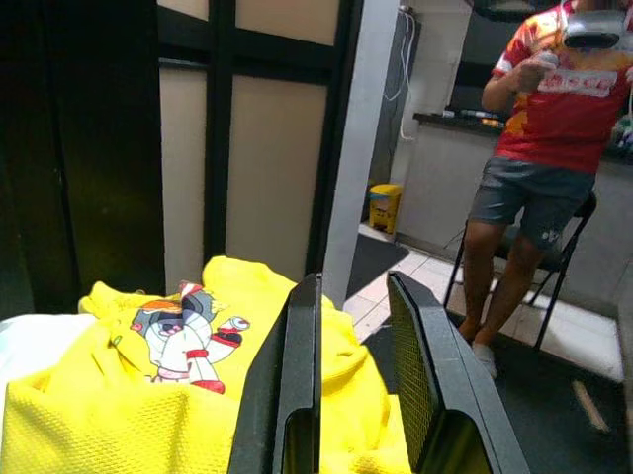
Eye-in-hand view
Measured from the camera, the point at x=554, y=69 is 1188 mm away.
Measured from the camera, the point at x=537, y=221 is 1318 mm away.
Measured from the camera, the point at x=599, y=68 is 1190 mm away.
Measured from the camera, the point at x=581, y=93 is 1218 mm away.
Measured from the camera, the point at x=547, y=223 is 1300 mm away.
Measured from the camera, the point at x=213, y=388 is 183 mm away.
